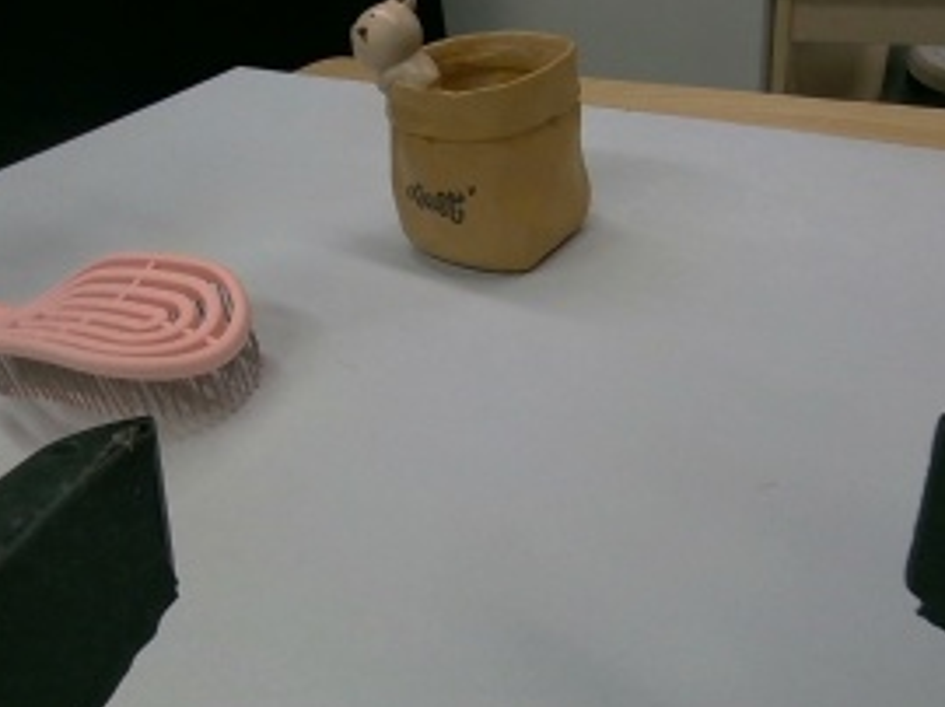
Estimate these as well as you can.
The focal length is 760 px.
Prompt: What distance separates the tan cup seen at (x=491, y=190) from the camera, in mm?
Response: 291 mm

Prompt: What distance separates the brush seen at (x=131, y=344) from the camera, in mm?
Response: 263 mm

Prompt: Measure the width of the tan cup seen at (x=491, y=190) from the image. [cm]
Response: 7.6 cm

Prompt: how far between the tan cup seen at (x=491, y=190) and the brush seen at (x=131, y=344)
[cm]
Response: 14.2 cm

